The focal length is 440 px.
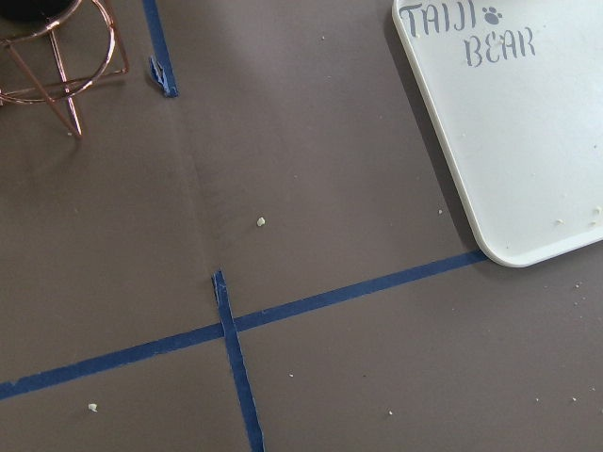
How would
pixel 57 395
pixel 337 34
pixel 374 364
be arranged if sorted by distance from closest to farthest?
pixel 57 395
pixel 374 364
pixel 337 34

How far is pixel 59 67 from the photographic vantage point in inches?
12.43

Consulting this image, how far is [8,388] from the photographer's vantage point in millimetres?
268

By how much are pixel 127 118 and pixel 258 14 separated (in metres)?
0.139

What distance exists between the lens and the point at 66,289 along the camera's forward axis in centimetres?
28.7

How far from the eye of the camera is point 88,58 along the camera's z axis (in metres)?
0.323

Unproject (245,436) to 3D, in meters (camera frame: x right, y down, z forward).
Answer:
(-0.038, 0.138, 0.291)

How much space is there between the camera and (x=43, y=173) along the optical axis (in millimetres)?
299

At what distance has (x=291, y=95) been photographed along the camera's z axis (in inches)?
13.86

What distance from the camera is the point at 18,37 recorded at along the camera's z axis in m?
0.313

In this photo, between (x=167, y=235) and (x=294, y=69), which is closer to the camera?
(x=167, y=235)

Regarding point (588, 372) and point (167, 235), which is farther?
point (588, 372)

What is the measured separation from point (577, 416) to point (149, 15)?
0.462 m

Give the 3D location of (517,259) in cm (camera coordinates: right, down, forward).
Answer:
(17.6, 2.5, 35.8)

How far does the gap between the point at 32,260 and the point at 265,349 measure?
6.49 inches

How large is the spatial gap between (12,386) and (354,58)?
0.345 m

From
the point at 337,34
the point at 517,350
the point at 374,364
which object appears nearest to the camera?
the point at 374,364

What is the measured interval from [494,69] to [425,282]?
213 millimetres

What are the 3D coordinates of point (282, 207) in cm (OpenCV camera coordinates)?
(-1.5, -1.6, 33.0)

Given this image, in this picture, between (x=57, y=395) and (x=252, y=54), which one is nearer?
(x=57, y=395)

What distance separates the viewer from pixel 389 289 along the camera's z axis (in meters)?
0.335

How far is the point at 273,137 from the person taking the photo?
341mm

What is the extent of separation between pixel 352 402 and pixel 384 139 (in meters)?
0.206
